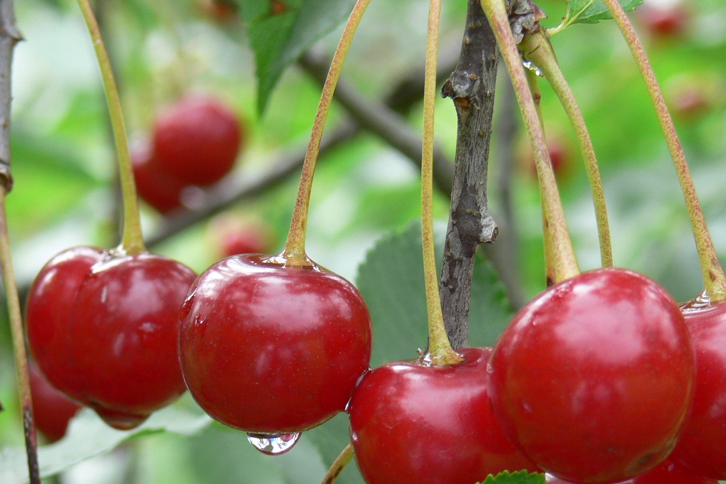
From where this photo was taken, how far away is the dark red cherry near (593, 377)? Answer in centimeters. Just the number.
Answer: 14.3
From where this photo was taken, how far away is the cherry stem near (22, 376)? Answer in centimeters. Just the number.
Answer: 17.7
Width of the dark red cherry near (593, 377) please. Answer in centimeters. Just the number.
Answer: 1.8
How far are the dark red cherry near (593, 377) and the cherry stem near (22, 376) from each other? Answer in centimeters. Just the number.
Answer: 6.2
